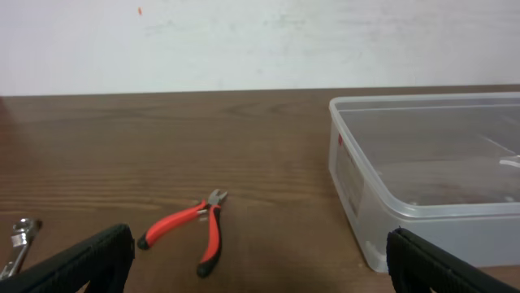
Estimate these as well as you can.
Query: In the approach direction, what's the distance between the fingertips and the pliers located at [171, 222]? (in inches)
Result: Approximately 5.9 inches
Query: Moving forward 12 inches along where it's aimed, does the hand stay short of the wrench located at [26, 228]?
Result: No
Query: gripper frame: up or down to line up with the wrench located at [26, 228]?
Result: Down
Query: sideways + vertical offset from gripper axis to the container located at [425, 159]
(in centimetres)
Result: 23.4 centimetres right and 10.9 centimetres down
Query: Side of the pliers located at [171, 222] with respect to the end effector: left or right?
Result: Left
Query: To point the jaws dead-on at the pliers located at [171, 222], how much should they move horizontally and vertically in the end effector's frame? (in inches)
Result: 3.9 inches left and 5.0 inches down
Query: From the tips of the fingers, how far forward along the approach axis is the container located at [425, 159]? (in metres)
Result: Approximately 0.259 metres
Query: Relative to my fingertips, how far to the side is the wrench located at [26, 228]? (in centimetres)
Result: 25.2 centimetres left
